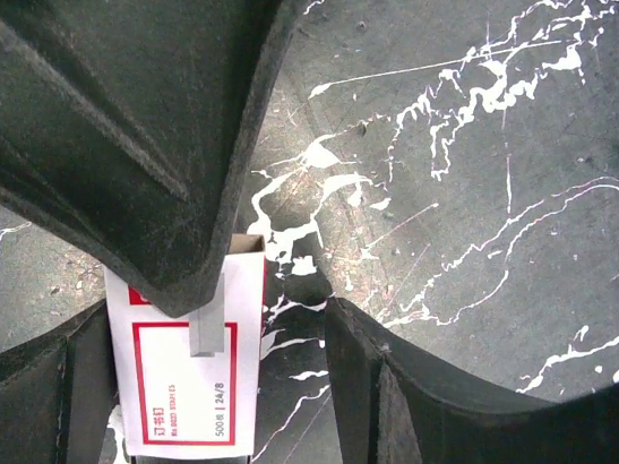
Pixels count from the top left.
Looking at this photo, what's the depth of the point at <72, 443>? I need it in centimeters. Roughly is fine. 10 cm, roughly.
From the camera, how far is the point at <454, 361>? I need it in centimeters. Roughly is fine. Looks like 17 cm.
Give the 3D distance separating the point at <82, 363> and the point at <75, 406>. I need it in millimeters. Close to 9 mm.
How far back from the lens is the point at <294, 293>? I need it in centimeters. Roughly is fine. About 15 cm.
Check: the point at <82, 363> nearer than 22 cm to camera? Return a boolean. True
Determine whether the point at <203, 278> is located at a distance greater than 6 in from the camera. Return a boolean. False
